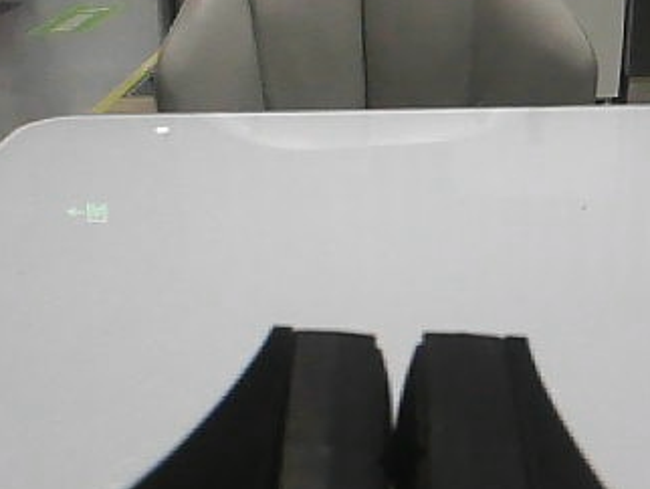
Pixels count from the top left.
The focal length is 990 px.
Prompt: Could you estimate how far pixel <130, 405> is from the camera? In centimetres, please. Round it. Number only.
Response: 48

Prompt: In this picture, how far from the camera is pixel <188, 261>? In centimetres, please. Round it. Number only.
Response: 64

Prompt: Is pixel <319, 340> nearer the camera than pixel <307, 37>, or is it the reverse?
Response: pixel <319, 340>

